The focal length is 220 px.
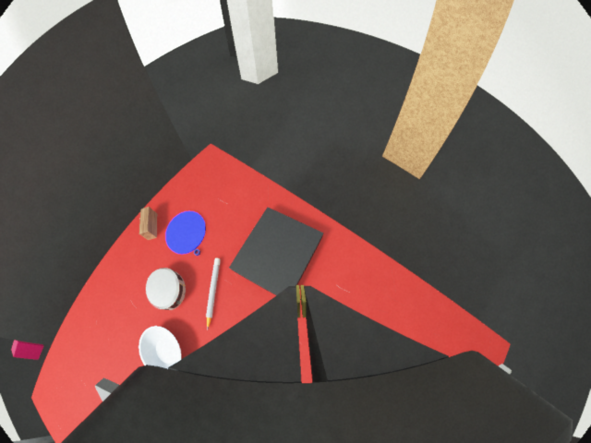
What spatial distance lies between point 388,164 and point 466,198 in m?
0.733

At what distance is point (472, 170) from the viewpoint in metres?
1.557

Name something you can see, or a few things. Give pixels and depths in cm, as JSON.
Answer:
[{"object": "marker", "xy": [212, 291], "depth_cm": 39.2}, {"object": "can", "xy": [165, 289], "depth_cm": 36.8}, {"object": "bowl", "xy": [159, 347], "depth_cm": 34.3}, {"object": "coaster", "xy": [186, 233], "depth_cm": 45.3}, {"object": "block", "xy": [148, 223], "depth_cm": 42.5}, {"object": "box", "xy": [276, 252], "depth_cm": 41.1}]

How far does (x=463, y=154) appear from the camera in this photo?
5.372 feet

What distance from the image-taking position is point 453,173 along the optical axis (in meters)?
1.530

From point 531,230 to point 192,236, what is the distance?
2629mm

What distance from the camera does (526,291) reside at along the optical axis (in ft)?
3.451

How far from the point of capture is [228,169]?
53.1cm

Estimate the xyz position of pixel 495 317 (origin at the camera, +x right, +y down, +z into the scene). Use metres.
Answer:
(1.403, 0.677, 1.011)

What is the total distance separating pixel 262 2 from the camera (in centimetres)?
133.3

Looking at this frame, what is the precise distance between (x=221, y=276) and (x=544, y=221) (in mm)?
2959

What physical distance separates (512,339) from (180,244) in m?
2.078

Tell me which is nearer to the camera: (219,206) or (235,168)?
(219,206)

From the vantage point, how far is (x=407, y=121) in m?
1.206

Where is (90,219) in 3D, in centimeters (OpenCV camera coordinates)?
(-75.0, -0.8, 57.0)

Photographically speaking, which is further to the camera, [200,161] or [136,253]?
[200,161]

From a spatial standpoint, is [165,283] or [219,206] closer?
[165,283]

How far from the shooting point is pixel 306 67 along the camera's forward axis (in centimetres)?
225.1
